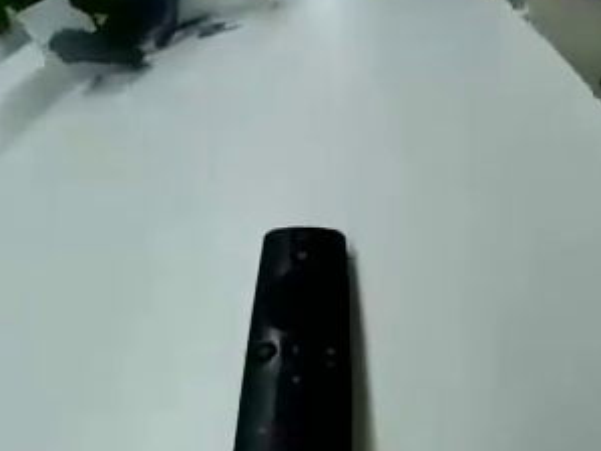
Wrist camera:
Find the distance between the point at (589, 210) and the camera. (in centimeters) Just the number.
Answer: 20
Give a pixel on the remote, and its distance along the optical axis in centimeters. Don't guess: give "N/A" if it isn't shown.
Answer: (290, 419), 11cm
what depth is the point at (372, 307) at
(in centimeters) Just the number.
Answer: 18
